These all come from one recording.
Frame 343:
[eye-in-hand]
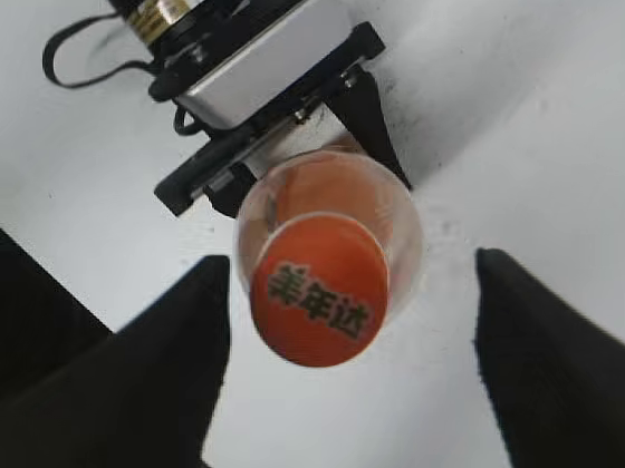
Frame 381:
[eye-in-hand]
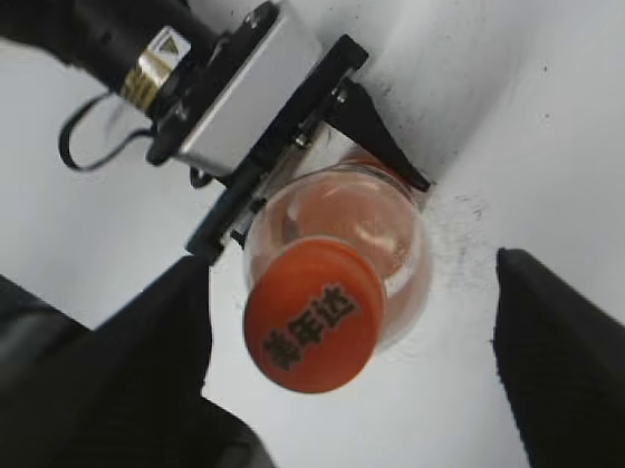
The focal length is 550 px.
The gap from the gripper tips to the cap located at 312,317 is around 1.5cm.
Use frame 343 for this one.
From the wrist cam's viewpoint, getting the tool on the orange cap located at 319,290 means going up.
